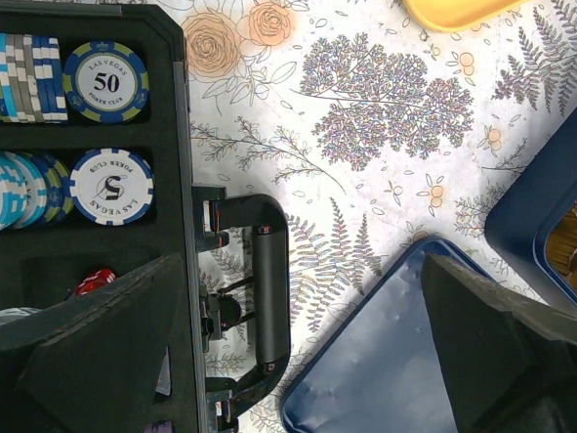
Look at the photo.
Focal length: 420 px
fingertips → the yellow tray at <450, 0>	234 mm
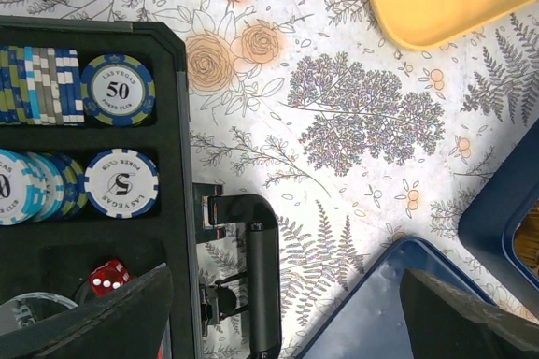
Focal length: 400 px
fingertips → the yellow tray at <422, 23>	256 mm
